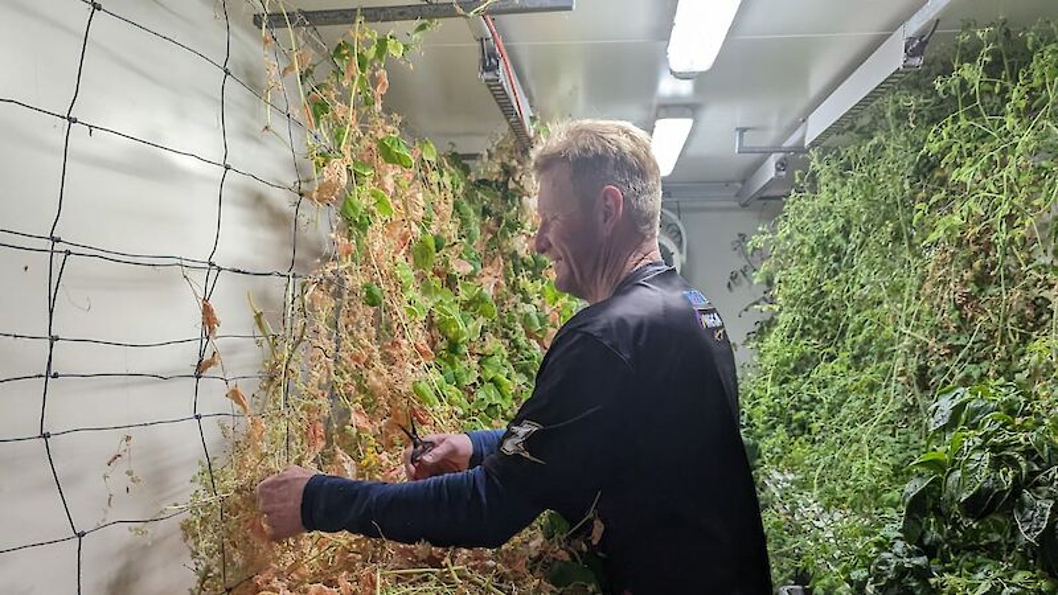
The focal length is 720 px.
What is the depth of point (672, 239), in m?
4.348
